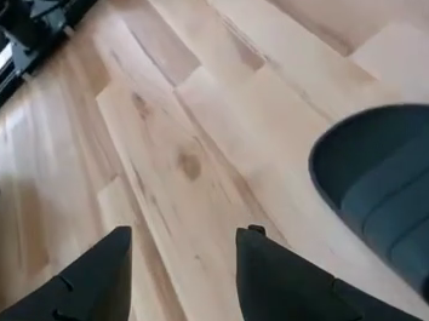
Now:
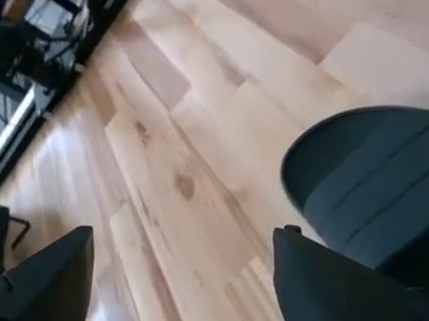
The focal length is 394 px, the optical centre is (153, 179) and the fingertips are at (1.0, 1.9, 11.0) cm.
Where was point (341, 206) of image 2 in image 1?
[383, 206]
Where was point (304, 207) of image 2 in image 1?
[341, 203]
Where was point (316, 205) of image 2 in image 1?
[356, 202]
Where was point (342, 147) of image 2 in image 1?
[383, 143]
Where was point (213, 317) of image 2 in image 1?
[216, 303]
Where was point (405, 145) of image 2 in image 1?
out of view
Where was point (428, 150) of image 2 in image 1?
out of view
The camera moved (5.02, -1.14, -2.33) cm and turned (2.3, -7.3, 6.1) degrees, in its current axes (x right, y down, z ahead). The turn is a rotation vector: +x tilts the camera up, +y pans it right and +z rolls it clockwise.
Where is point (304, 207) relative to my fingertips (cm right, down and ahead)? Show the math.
Match in image 1: (341, 203)
Lens distortion: small
With the camera's turn undone = (341, 203) rotated by (-2.3, 7.3, -6.1) degrees = (410, 197)
Disparity in x = 410 − 304 = 106 px
Pixels from centre = 410 − 153 = 257 px
Depth = (focal length × move right − pixels from centre × move ahead) / disparity = (394 × 5.02 − 257 × (-2.33)) / 106 = (1977.88 − (-598.81)) / 106 = 2576.69 / 106 = 24.3 cm
Right of the camera = (x − centre x) × depth / focal length = (304 − 153) × 24.3 / 394 = 9.3 cm
Down from the camera = (y − centre y) × depth / focal length = (207 − 179) × 24.3 / 394 = 1.7 cm
From the fingertips = (right, down, depth) − fingertips = (9.3, 1.7, 24.3) − (1.0, 1.9, 11.0) = (8.3, -0.2, 13.3) cm
Would the fingertips close on that exact spot? no
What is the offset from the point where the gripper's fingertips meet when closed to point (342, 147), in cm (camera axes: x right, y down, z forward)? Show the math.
Match in image 1: (383, 143)
Lens distortion: small
With the camera's turn undone = (383, 143) rotated by (-2.3, 7.3, -6.1) degrees = (450, 127)
Disparity in x = 450 − 342 = 108 px
Pixels from centre = 450 − 153 = 297 px
Depth = (focal length × move right − pixels from centre × move ahead) / disparity = (394 × 5.02 − 297 × (-2.33)) / 108 = (1977.88 − (-692.01)) / 108 = 2669.89 / 108 = 24.7 cm
Right of the camera = (x − centre x) × depth / focal length = (342 − 153) × 24.7 / 394 = 11.8 cm
Down from the camera = (y − centre y) × depth / focal length = (147 − 179) × 24.7 / 394 = -2.0 cm
From the fingertips = (right, down, depth) − fingertips = (11.8, -2.0, 24.7) − (1.0, 1.9, 11.0) = (10.8, -3.9, 13.7) cm
Would the fingertips close on that exact spot? no
